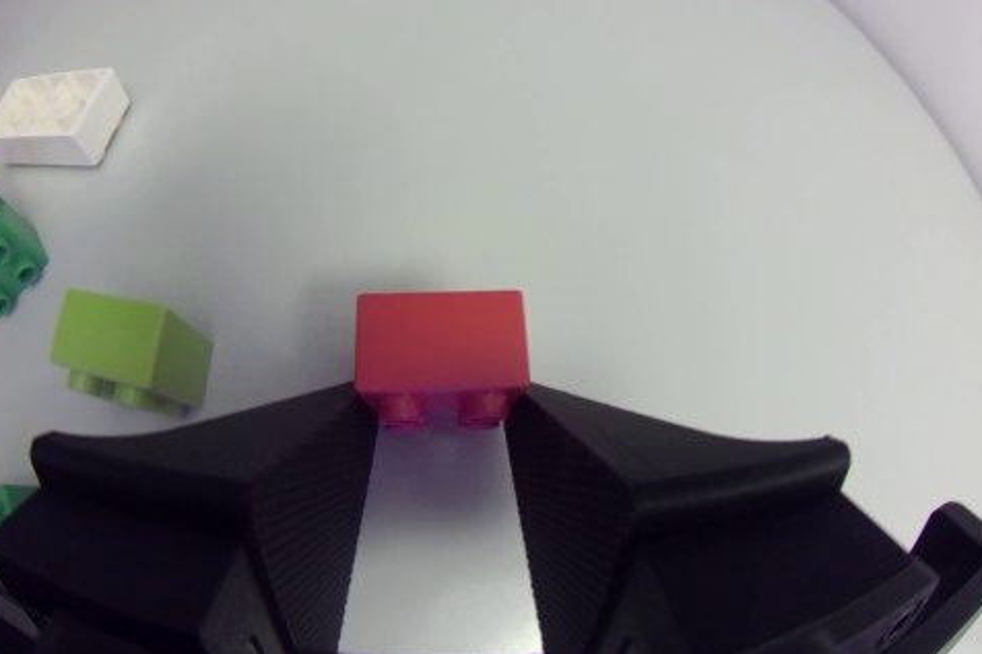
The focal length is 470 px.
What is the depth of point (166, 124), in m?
0.14
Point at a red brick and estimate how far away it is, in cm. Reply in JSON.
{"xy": [442, 345], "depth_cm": 9.1}
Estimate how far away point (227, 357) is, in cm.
11.7
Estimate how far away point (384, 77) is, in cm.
16.3
